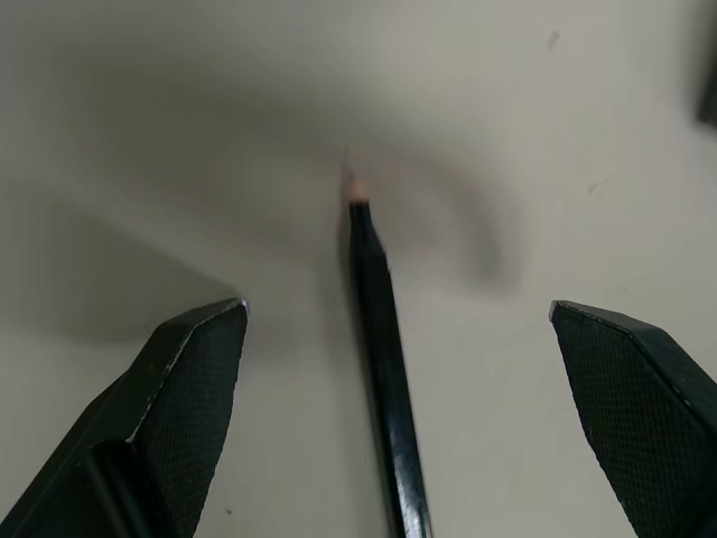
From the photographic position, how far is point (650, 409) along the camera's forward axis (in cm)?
6.7

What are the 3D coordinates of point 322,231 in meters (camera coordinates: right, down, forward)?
(-0.009, -0.009, 0.108)

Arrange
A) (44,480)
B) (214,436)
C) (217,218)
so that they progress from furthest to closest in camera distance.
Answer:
(217,218) → (214,436) → (44,480)

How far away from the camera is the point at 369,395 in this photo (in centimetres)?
11.1

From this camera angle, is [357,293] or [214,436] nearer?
[214,436]

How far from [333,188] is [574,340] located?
64 millimetres

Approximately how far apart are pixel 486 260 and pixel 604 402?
0.049m

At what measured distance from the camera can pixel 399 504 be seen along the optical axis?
0.360ft

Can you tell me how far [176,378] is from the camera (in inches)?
2.59

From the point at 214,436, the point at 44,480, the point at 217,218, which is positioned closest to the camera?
the point at 44,480

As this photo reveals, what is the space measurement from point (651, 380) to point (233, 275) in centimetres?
8.4

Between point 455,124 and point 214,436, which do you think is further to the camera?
point 455,124

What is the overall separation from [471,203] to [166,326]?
0.267ft

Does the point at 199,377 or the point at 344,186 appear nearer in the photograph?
the point at 199,377

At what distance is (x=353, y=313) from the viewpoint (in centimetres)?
11.0

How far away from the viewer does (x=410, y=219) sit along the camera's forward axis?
0.374ft

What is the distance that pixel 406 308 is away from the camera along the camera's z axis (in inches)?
4.48

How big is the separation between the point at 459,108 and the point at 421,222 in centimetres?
3.3

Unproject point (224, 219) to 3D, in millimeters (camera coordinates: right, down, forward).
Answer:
(-32, -12, 102)

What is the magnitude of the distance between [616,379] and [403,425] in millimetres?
52

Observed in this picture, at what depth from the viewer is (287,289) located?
0.106 meters

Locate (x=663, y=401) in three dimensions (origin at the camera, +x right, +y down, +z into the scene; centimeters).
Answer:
(4.5, 2.0, 6.5)

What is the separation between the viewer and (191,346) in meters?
0.071
